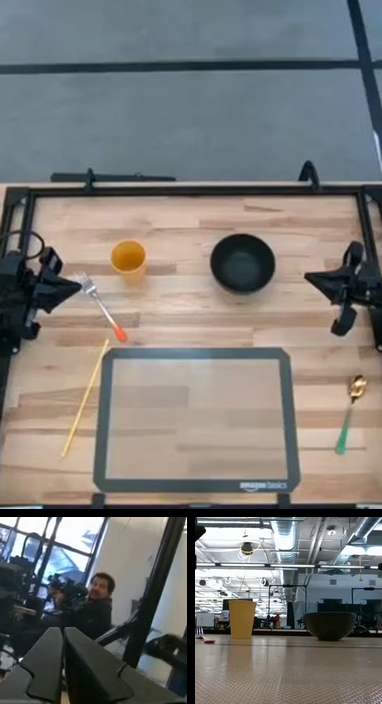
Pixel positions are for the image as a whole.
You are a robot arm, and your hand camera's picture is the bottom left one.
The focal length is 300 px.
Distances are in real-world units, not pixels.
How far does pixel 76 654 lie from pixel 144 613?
30.59 inches

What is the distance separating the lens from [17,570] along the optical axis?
2.264 feet

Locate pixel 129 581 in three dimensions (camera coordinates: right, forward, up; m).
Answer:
(0.537, 4.786, 0.455)

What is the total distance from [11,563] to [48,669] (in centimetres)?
65.8

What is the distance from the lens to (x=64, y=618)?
95.63 inches

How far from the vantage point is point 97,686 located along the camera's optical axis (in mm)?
70

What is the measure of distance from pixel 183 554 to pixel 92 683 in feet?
14.396

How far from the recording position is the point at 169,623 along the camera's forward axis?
4215mm

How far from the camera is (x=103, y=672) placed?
74 millimetres

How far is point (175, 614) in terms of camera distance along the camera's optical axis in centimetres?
421.6

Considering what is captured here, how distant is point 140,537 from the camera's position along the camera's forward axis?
15.535 feet

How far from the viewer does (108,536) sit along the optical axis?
15.195ft

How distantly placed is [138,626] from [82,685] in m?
0.782

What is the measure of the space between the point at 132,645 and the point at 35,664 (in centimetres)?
79.6

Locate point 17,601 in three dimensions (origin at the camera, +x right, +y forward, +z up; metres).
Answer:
(-0.169, 0.637, 0.019)

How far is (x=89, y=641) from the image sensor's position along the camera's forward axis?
95 millimetres

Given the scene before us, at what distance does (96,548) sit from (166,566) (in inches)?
156.13

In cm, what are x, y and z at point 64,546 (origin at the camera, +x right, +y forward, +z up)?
(-45.9, 460.9, 99.8)
